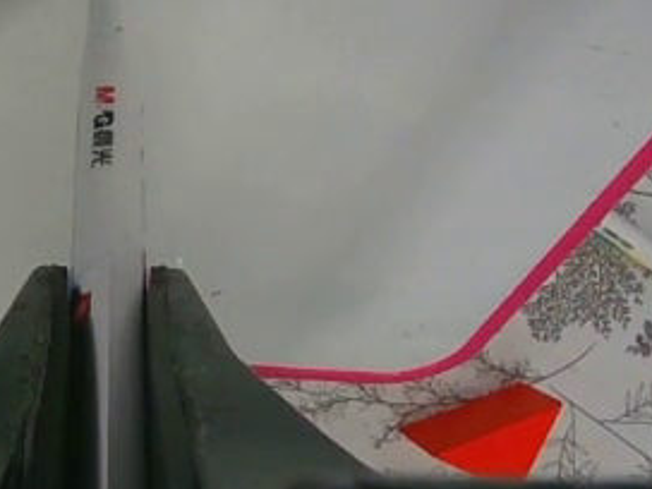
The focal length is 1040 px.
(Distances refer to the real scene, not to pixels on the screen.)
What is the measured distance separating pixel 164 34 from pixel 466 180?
0.090m

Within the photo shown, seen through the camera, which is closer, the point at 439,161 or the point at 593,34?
the point at 593,34

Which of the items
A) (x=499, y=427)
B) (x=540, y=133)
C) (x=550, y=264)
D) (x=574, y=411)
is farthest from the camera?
(x=574, y=411)

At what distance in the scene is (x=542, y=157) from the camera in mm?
256

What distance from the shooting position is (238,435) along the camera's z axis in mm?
89

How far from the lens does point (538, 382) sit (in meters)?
0.390

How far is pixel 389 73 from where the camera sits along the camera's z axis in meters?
0.221

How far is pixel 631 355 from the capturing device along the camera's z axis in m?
0.402

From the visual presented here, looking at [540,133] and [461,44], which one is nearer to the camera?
[461,44]

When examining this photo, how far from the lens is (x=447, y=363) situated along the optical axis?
0.339 metres

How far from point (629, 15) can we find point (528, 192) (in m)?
0.059

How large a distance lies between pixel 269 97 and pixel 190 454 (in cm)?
14.5

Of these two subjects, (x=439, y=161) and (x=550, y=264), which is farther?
(x=550, y=264)

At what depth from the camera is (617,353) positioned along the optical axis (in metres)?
0.400

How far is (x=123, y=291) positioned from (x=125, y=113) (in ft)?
0.111

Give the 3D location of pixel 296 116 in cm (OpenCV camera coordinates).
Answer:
(-0.7, -2.8, 22.7)

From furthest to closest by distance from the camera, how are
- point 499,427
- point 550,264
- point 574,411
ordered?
point 574,411, point 499,427, point 550,264

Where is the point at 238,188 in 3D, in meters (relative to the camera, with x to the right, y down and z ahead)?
(-0.021, -0.013, 0.245)

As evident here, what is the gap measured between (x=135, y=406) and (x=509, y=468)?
0.870ft

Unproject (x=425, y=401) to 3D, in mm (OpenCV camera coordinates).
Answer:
(32, 53, 374)

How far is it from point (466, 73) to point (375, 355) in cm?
12.5

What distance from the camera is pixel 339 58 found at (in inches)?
8.44

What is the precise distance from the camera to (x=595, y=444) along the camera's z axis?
1.320ft
